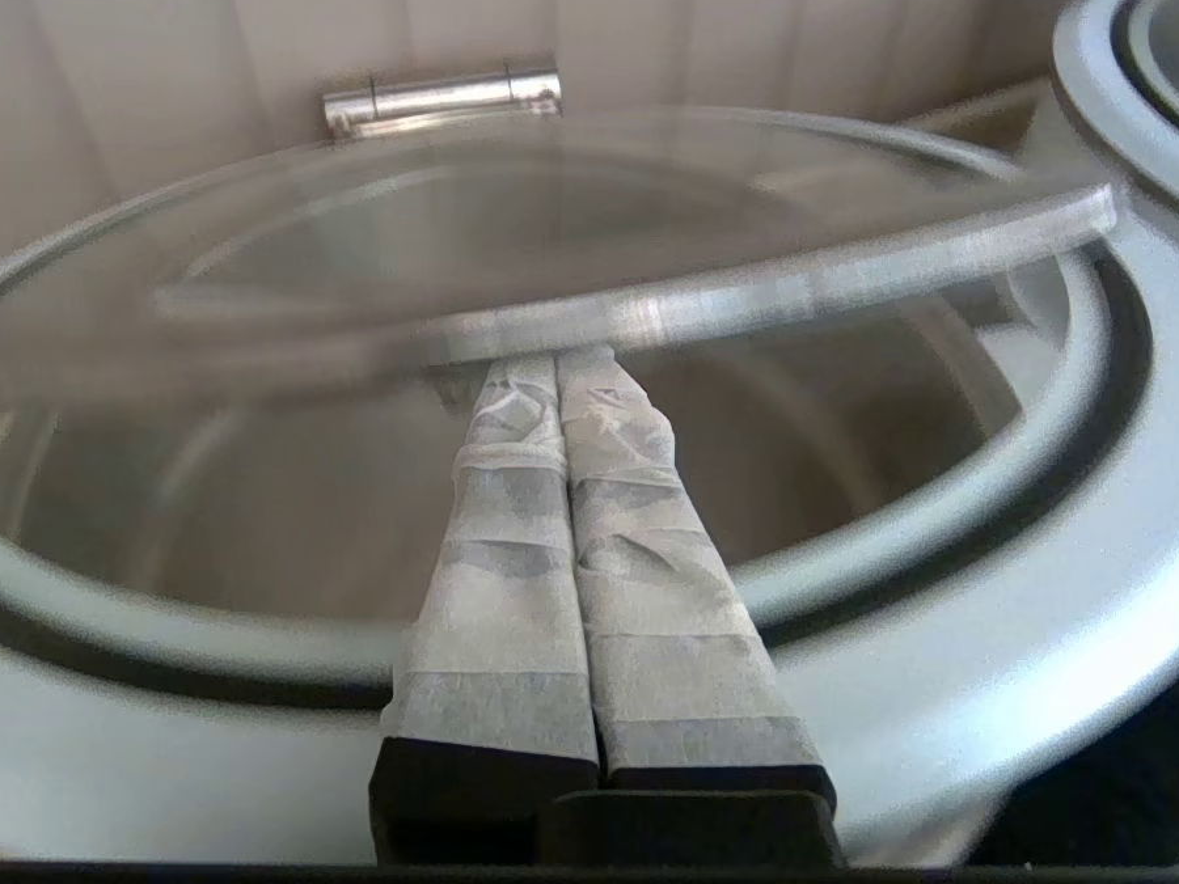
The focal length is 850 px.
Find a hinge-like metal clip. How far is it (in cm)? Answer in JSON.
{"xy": [442, 92], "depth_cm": 42.1}
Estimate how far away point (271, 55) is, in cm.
40.0
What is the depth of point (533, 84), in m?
0.440
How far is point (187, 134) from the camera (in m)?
0.408
